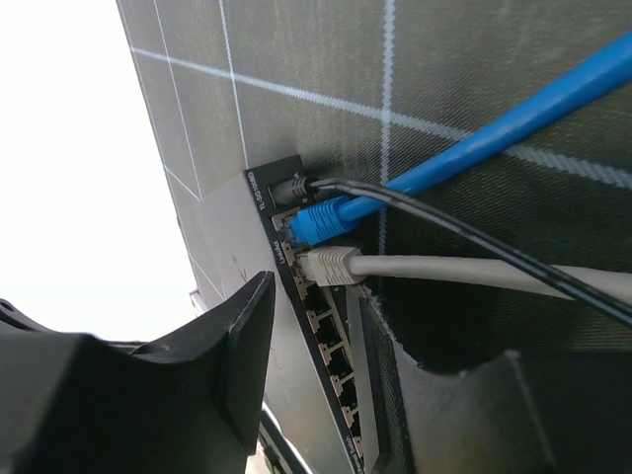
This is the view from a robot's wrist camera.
Which is at less depth: pixel (37, 374) or pixel (186, 189)? -> pixel (37, 374)
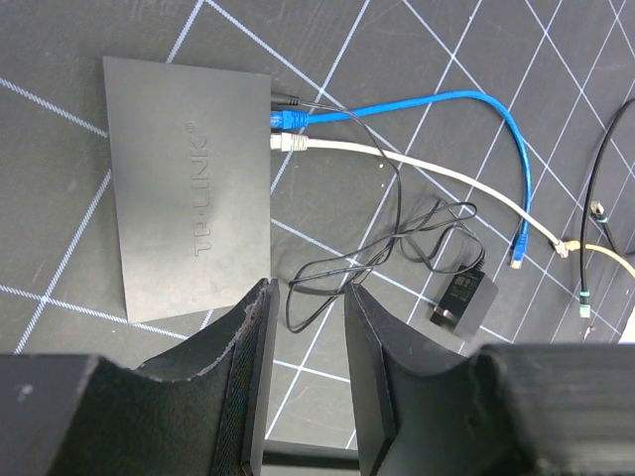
Which is at less depth: pixel (430, 220) or pixel (160, 16)? -> pixel (160, 16)
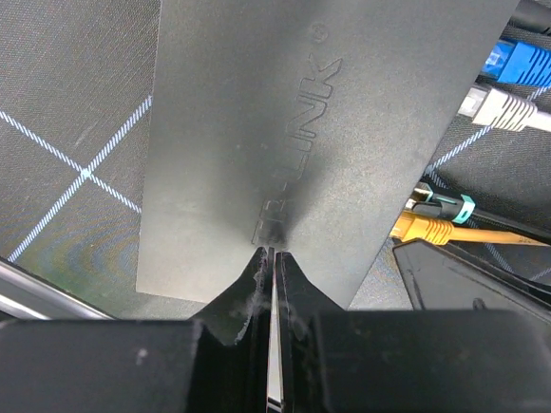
Which is at less depth: pixel (431, 52) or pixel (386, 200)? -> pixel (431, 52)
